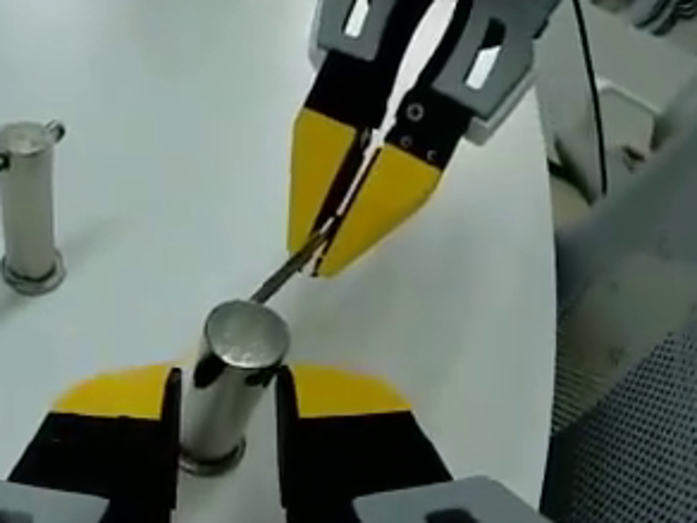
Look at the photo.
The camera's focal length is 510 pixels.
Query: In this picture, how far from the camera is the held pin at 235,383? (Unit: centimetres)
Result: 12 centimetres
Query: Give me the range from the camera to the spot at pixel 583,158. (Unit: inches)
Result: 53 inches
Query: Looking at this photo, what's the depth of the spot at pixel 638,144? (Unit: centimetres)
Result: 147 centimetres
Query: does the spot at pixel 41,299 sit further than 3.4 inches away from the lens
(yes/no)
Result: yes
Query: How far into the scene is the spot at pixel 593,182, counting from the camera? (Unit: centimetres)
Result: 125 centimetres
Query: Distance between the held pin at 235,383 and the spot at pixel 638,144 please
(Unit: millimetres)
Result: 1731 millimetres
